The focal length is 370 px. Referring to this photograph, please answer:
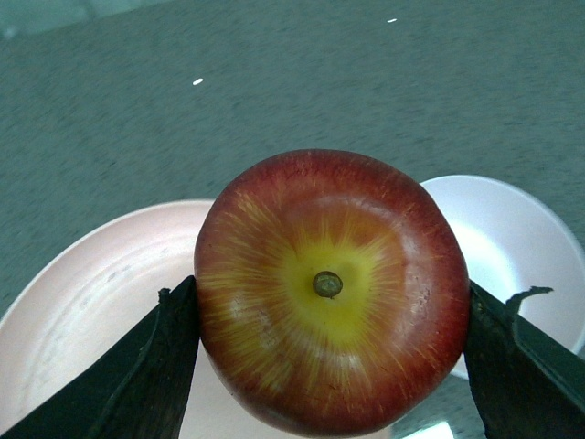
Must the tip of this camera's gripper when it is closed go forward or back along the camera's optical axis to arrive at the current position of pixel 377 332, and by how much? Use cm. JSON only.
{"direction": "back", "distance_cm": 1.7}

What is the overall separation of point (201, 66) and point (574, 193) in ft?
1.058

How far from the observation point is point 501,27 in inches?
13.98

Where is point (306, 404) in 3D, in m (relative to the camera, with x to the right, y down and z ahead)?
(0.003, 0.040, 0.081)

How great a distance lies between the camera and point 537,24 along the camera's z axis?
356mm

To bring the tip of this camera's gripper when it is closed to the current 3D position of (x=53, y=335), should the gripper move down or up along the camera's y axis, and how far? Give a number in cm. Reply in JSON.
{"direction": "down", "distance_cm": 4.8}

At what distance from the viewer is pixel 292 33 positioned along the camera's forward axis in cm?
35.3

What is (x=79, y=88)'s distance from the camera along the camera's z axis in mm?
321

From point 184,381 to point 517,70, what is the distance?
379mm

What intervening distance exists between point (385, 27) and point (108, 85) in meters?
0.267

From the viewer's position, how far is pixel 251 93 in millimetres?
318

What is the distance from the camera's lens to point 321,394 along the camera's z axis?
0.081 metres

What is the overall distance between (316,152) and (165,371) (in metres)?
0.065

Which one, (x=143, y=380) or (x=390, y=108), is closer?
(x=143, y=380)

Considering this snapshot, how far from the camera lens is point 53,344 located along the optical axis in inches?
8.45

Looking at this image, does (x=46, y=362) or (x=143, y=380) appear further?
(x=46, y=362)

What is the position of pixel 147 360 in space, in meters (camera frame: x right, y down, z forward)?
(-0.027, 0.026, 0.068)

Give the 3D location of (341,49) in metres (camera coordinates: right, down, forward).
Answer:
(0.046, -0.165, 0.342)

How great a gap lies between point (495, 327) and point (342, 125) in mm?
244

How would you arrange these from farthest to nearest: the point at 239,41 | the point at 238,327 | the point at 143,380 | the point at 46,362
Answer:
the point at 239,41 → the point at 46,362 → the point at 238,327 → the point at 143,380

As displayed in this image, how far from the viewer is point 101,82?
0.324 metres

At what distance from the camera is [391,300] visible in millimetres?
87

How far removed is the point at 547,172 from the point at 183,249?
0.904ft

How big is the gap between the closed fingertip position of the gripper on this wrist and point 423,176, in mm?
204

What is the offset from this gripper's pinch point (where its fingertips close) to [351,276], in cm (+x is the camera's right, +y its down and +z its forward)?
(0.4, -0.6, -1.1)

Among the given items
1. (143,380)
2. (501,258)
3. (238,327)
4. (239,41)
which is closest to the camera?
(143,380)

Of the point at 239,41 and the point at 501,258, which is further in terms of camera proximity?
the point at 239,41
